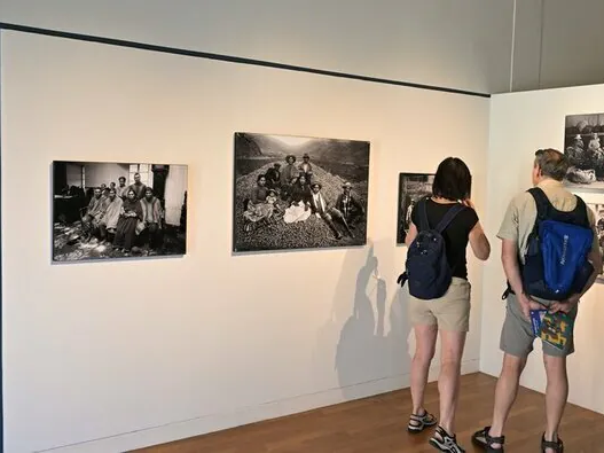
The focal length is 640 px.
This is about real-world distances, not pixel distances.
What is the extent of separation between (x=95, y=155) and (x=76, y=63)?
48 cm

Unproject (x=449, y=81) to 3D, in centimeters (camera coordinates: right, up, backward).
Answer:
(113, 110, -486)

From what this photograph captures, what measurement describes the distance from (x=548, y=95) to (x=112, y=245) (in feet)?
10.5

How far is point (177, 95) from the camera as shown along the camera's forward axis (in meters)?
3.66

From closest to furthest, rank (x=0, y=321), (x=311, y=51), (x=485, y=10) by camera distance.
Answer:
(x=0, y=321) → (x=311, y=51) → (x=485, y=10)

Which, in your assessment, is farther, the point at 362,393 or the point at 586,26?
the point at 586,26

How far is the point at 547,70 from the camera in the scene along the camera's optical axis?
543cm

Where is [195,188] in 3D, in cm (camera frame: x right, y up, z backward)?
(-62, 22, -378)

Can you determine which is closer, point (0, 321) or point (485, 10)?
point (0, 321)

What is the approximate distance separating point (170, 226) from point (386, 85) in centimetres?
186

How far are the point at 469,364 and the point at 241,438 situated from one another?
216 centimetres

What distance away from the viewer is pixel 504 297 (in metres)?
3.61

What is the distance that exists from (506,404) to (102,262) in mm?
2369

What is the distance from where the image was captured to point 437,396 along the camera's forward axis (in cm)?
464

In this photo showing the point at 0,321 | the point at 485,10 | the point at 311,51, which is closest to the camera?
the point at 0,321

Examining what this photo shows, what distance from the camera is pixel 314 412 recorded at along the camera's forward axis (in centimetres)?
431

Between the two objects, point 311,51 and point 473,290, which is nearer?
point 311,51

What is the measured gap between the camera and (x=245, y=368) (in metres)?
4.06

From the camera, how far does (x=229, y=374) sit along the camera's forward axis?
158 inches

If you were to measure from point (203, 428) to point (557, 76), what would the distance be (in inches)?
161

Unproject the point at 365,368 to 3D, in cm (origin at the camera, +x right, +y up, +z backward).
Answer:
(45, -102, -459)

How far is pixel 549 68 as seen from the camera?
5445 millimetres

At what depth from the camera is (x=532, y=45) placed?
209 inches
